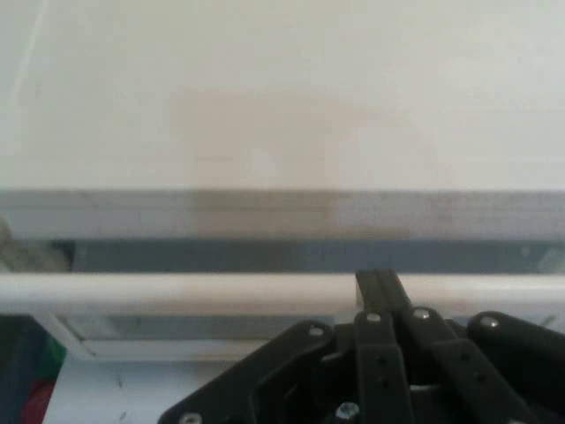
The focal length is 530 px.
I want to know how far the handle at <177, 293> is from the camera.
roughly 26.5 cm
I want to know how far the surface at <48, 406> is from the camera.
roughly 52.3 cm
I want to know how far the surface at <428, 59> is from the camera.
roughly 32.3 cm
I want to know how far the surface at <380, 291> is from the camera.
roughly 15.9 cm
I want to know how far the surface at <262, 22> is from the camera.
roughly 34.0 cm
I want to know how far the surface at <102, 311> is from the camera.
roughly 27.2 cm
